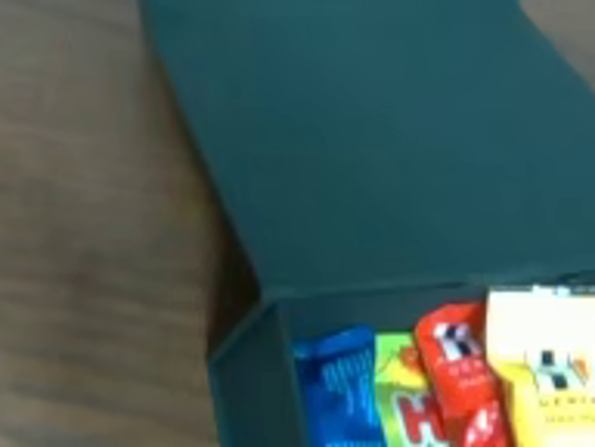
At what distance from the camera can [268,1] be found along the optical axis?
1.625ft

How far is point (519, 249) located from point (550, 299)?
2.4 cm

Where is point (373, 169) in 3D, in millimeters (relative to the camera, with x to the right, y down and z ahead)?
(29, -21, 421)

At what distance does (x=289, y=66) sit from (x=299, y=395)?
18.0 centimetres

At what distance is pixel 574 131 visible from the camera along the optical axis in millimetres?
476

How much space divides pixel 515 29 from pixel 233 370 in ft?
0.825

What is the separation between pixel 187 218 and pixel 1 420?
11.9 centimetres

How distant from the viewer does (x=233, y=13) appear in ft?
1.588

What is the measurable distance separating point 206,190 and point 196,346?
71 millimetres

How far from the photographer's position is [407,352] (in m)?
0.406

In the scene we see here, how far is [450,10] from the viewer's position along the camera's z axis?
531mm

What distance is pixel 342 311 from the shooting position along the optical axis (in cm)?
36.7

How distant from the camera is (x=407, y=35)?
51.1cm

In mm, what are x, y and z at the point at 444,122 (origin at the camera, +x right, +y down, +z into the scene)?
(63, -43, 463)

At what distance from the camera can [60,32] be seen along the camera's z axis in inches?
17.82

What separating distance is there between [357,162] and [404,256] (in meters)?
0.057

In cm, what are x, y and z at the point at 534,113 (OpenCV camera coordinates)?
(10.6, -4.9, 48.3)

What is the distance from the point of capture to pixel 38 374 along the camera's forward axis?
389mm
